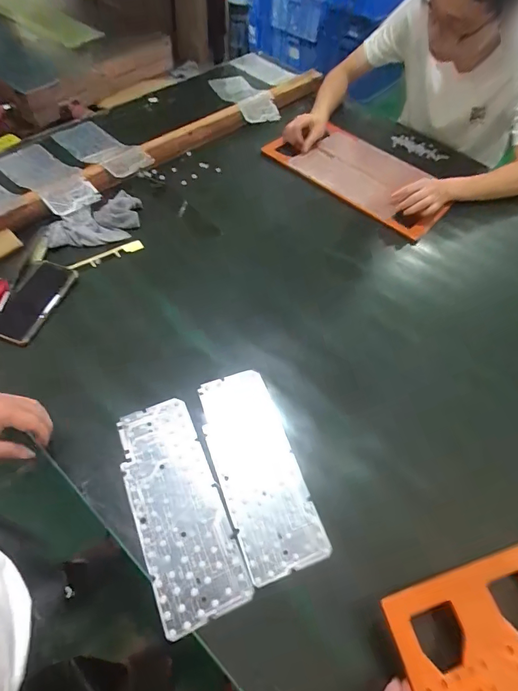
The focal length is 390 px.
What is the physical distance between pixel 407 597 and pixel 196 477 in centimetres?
29.1

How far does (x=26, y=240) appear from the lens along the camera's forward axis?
0.75 m

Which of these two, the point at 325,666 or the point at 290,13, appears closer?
the point at 325,666

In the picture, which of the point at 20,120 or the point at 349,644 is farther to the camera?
the point at 20,120

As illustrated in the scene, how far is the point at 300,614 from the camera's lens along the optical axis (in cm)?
50.6

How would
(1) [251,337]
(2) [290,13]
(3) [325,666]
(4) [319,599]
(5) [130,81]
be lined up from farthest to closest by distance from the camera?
(2) [290,13] > (5) [130,81] > (1) [251,337] > (4) [319,599] > (3) [325,666]

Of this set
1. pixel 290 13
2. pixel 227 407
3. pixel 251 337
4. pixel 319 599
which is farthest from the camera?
pixel 290 13

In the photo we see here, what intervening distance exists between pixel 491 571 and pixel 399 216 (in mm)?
681

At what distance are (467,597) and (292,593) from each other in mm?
212

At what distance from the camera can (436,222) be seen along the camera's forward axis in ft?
2.85

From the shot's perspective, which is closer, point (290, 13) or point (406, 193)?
point (406, 193)

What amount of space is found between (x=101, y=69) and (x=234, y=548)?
127.4cm

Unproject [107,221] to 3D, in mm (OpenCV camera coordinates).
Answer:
(-304, -248, 790)

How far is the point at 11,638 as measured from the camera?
36.0 cm

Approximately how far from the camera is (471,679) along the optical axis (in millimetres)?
418

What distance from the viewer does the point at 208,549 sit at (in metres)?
0.50

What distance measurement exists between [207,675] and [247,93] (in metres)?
1.56

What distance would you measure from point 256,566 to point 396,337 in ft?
1.55

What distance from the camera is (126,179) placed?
2.874 ft

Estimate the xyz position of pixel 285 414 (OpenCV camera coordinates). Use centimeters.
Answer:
(4.4, 11.3, 64.4)

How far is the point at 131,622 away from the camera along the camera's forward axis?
103.0 centimetres

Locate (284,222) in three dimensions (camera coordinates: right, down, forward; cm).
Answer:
(6.4, -31.2, 100.0)

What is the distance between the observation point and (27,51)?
1.27 metres
